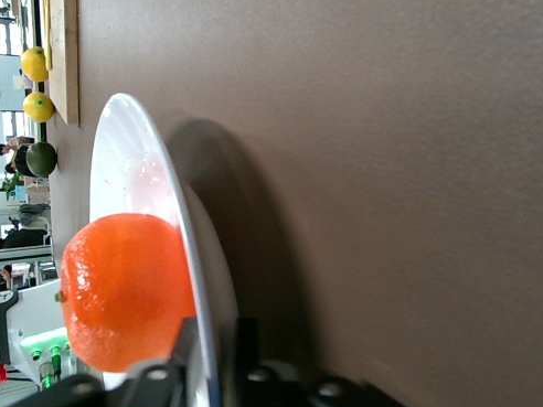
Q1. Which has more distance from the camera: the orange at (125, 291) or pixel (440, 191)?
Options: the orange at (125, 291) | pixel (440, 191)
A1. the orange at (125, 291)

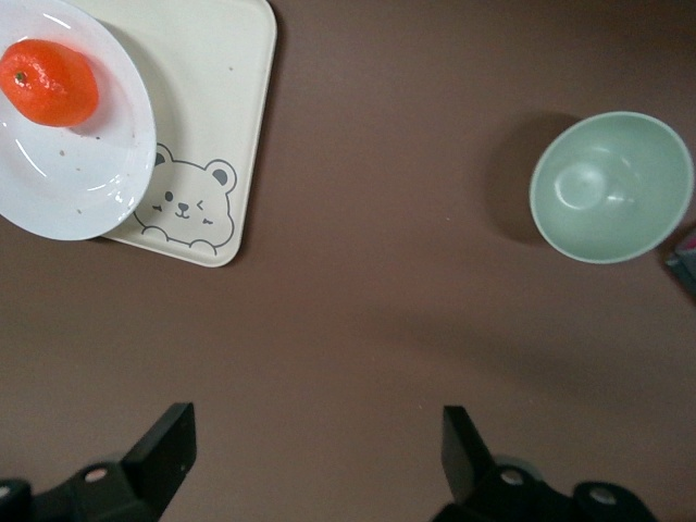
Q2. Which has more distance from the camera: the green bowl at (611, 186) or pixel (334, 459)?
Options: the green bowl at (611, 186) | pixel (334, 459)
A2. pixel (334, 459)

